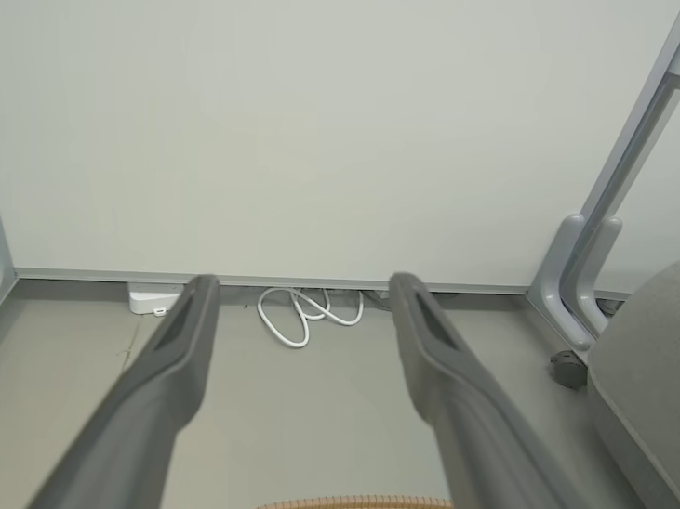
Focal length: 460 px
Operator: Which is the closer of the two, the point at x=120, y=446 or the point at x=223, y=234? Answer in JSON.
Robot: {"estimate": "point at x=120, y=446"}
Operator: Of the two, the point at x=163, y=67 and the point at x=571, y=73, which is closest to the camera? Answer in JSON.
Robot: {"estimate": "point at x=163, y=67"}
Operator: Pick the farther one: the point at x=155, y=355 or the point at x=21, y=101. Answer in JSON.
Robot: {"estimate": "point at x=21, y=101"}
